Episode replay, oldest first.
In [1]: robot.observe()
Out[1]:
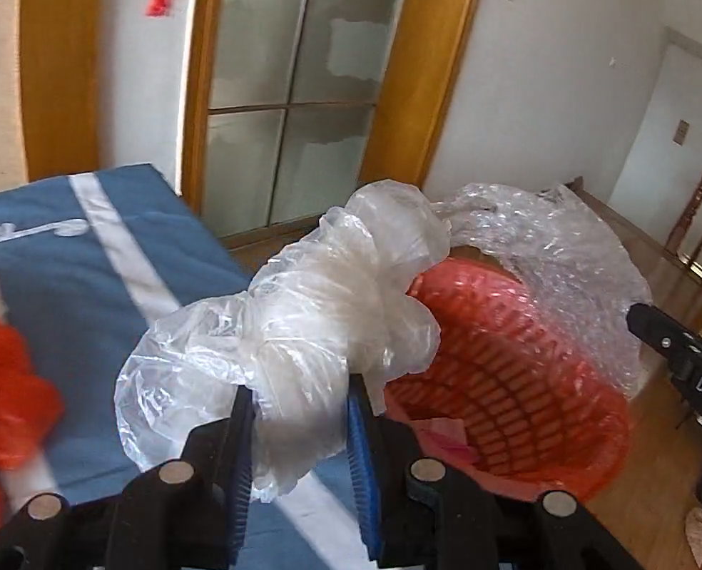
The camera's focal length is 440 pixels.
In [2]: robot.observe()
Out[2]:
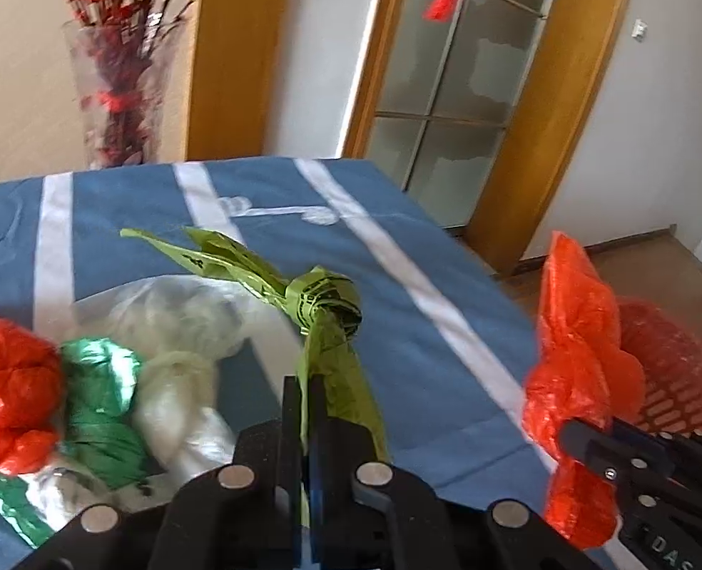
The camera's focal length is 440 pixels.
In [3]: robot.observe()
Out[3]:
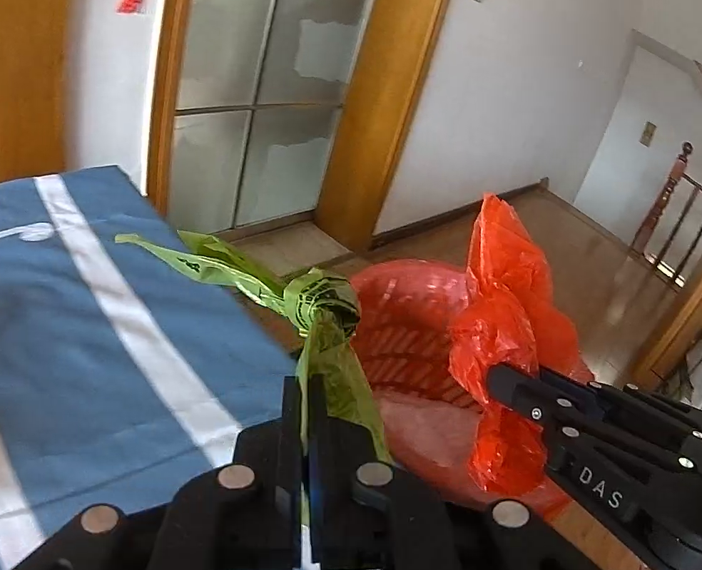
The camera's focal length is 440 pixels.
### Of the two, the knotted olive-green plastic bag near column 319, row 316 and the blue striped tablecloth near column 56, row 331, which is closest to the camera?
the knotted olive-green plastic bag

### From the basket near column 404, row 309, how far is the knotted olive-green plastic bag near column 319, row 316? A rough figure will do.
347 millimeters

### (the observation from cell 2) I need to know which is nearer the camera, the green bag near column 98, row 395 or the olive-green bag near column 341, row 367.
the olive-green bag

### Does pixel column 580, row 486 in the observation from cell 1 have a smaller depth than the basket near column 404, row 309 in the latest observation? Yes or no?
yes

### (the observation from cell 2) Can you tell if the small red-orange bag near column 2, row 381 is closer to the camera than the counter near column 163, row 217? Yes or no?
yes

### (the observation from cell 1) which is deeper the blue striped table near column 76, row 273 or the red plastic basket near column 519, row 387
the red plastic basket

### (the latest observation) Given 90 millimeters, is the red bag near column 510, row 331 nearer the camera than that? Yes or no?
no

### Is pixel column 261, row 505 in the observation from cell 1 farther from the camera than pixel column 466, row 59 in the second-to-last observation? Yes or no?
no

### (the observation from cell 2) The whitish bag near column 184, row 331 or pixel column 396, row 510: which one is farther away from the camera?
the whitish bag near column 184, row 331

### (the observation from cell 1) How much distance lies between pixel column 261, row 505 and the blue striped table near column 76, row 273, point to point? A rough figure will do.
237 millimeters

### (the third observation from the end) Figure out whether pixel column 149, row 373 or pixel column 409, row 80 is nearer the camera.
pixel column 149, row 373

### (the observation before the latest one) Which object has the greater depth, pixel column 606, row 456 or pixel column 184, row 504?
pixel column 606, row 456

